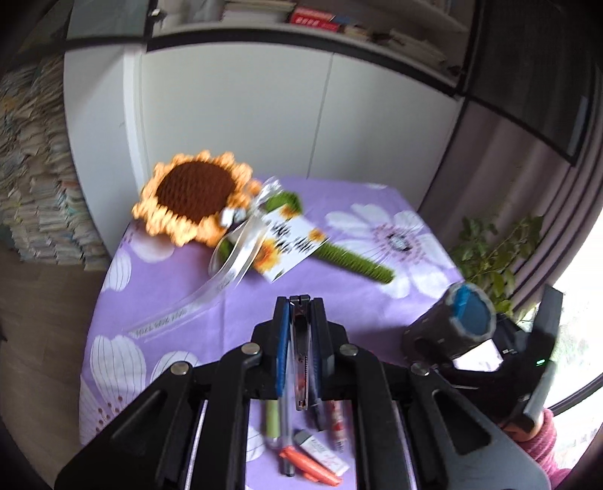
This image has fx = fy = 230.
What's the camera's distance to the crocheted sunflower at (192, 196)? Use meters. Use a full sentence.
The depth of the crocheted sunflower at (192, 196) is 0.293m.
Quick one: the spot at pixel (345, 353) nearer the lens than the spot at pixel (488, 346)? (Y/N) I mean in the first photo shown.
Y.
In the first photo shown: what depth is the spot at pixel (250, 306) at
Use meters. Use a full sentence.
The camera is separated from the spot at pixel (250, 306) by 0.260m.
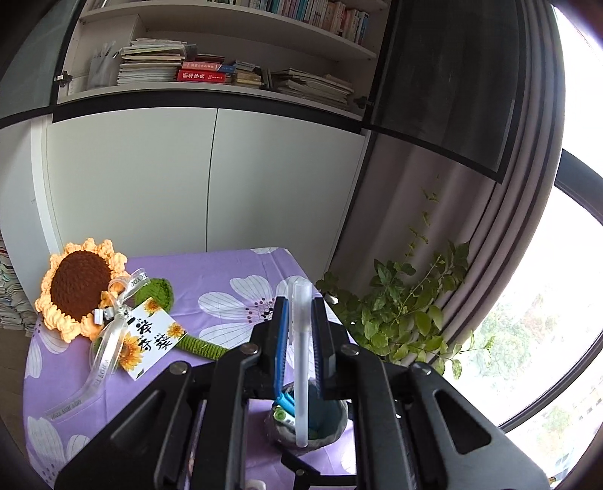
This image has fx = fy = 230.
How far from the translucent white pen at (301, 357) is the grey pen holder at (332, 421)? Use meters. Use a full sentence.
A string stretched from the grey pen holder at (332, 421) to the translucent white pen at (301, 357) would measure 0.121m.
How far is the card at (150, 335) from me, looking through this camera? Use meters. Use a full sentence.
The card at (150, 335) has a depth from the camera of 0.250m.
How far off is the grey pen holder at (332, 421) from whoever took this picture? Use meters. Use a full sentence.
The grey pen holder at (332, 421) has a depth from the camera of 0.174m.
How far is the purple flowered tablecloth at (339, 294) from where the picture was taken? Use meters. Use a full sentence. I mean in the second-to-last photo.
From where the picture was taken, the purple flowered tablecloth at (339, 294) is about 0.295m away.
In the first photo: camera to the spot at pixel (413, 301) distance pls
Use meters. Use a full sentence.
The spot at pixel (413, 301) is at a depth of 0.303m.
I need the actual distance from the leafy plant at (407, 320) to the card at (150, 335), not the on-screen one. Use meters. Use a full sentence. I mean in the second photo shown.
Measured point to point, the leafy plant at (407, 320) and the card at (150, 335) are 0.670m apart.
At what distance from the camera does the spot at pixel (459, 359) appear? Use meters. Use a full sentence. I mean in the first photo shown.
The spot at pixel (459, 359) lies at roughly 0.234m from the camera.
